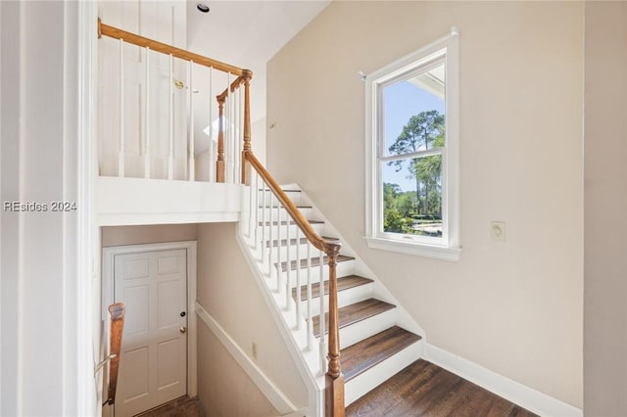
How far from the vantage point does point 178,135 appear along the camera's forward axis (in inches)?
107

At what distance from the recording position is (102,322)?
2551mm

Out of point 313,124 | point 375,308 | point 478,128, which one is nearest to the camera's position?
point 478,128

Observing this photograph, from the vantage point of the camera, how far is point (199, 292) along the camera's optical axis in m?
3.55

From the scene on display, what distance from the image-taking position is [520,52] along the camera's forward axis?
172 cm

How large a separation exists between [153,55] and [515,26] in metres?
2.89

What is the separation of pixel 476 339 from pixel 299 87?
3.35 m

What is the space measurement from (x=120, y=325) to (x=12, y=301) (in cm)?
96

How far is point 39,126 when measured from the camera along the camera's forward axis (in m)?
0.49

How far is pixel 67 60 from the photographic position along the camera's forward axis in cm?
52

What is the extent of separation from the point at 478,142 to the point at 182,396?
4462 mm

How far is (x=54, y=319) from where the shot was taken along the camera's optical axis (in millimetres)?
512

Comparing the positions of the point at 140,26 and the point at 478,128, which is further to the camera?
the point at 140,26

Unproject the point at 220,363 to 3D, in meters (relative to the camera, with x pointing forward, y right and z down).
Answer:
(2.94, -0.99, 1.66)

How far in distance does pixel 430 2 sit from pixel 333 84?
1.21 metres

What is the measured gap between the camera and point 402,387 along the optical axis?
188cm

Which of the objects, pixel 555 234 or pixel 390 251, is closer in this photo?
pixel 555 234

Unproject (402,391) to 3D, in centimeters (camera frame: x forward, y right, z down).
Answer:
(184, 59, 122)

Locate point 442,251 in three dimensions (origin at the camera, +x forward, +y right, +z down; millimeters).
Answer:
(2080, 974, 322)

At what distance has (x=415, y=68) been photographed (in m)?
2.34

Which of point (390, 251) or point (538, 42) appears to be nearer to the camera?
point (538, 42)

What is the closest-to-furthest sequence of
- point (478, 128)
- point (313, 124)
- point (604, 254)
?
point (604, 254), point (478, 128), point (313, 124)

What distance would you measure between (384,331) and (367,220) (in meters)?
0.98
